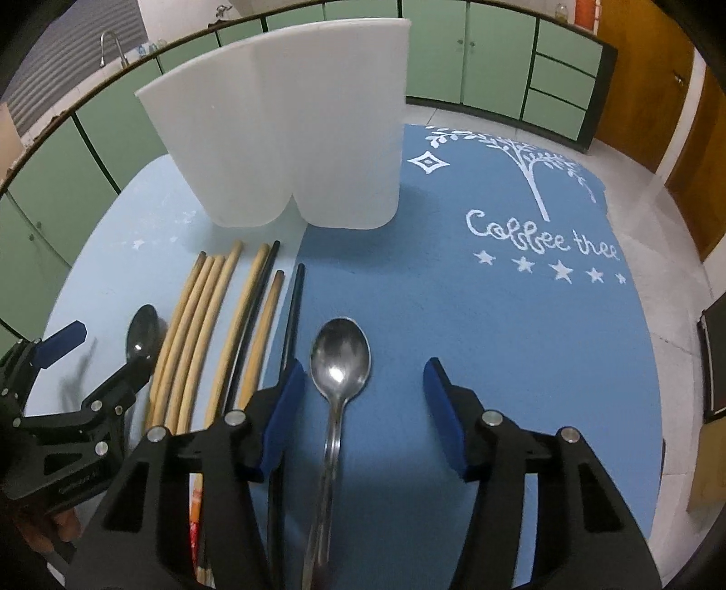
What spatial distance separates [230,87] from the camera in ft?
0.298

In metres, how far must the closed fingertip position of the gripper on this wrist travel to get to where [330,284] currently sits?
0.053

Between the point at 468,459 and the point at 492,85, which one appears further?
the point at 492,85

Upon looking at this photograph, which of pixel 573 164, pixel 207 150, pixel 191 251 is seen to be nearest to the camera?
pixel 207 150

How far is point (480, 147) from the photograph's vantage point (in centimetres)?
21.8

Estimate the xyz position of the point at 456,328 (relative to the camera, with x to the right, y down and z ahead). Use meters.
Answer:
(0.046, 0.016, 0.134)

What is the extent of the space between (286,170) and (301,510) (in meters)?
0.176

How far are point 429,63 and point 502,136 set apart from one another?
60.1 centimetres

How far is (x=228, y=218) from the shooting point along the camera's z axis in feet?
0.580

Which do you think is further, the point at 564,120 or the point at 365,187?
the point at 564,120

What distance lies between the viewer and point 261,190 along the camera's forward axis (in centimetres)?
16.0

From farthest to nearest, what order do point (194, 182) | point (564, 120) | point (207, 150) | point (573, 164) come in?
1. point (564, 120)
2. point (573, 164)
3. point (194, 182)
4. point (207, 150)

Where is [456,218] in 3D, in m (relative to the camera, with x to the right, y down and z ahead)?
(0.061, -0.051, 0.172)

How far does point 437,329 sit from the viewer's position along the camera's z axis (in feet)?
0.443

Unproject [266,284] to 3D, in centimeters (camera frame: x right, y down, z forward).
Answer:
(-5.8, -0.7, 15.6)

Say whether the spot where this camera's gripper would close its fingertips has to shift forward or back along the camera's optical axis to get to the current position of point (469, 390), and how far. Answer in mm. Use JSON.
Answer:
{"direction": "back", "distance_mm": 37}

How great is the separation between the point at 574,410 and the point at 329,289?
150 millimetres

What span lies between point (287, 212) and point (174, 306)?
0.103 metres

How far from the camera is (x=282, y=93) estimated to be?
0.311 feet

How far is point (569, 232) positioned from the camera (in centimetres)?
16.2

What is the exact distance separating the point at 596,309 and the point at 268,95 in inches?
8.56

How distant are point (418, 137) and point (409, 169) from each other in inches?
2.31

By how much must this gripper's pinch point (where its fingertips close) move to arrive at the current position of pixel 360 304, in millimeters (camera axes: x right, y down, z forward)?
(-3, -33, 16)

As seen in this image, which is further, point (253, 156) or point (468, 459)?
point (253, 156)

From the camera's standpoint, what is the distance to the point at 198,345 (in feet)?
0.442

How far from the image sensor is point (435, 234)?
0.166 meters

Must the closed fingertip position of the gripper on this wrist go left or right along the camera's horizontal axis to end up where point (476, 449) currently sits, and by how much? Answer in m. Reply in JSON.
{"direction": "right", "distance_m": 0.031}
